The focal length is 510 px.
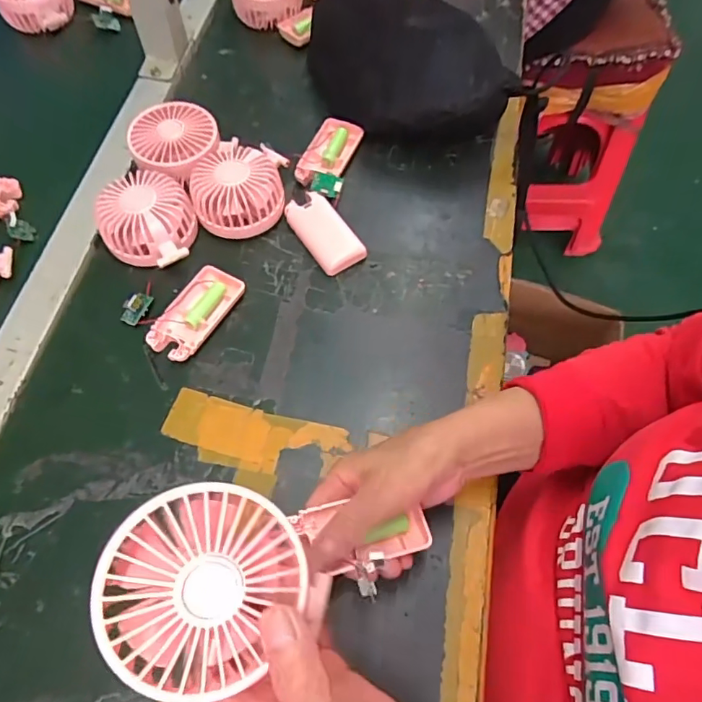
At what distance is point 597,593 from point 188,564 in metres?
0.217

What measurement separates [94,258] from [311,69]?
1.046ft

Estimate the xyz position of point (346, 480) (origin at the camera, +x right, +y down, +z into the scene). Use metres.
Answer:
(-0.003, 0.087, 0.330)

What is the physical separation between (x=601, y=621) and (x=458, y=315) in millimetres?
282

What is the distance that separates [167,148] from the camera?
0.523 meters

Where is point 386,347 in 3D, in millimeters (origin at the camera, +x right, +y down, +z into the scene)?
(32, -1, 458)

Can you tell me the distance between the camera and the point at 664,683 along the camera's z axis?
205 millimetres

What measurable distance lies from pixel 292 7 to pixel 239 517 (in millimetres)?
659

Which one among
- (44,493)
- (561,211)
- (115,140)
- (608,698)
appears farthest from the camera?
(561,211)

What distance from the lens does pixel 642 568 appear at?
23.2 cm

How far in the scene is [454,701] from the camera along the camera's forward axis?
0.313 meters

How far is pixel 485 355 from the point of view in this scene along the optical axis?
448mm

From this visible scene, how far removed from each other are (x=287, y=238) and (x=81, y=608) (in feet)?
1.192

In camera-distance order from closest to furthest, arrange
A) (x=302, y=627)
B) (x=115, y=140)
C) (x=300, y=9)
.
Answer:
(x=302, y=627) → (x=115, y=140) → (x=300, y=9)

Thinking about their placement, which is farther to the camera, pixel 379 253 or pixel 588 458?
pixel 379 253

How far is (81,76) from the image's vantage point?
0.697 metres

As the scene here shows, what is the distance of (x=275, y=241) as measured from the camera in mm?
521

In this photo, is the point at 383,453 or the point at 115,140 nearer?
the point at 383,453

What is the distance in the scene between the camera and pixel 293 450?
1.336 ft

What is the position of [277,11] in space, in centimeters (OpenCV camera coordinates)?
(-8.8, -40.2, 66.4)

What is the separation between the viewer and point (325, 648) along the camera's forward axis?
0.854ft

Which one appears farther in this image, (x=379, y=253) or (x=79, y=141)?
(x=79, y=141)

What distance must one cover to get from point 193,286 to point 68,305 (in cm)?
11.6
